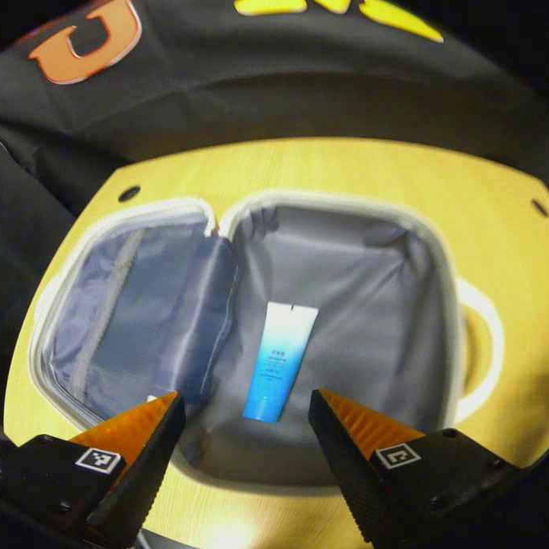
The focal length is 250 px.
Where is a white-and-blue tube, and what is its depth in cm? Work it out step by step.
Location: (279, 360)
Edge pixels: (256, 357), (298, 367)
Size in pixels = sqrt((298 - 256)^2 + (367 - 357)^2) = 43 px
Actual size ≈ 3.8 cm
Distance = focal length * actual size / size in pixels = 250 * 3.8 / 43 = 22.1 cm
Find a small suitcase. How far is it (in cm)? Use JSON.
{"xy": [427, 264], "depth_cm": 19.4}
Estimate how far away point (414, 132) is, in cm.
30.4
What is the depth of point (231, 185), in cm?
37.0
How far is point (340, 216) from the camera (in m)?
0.23
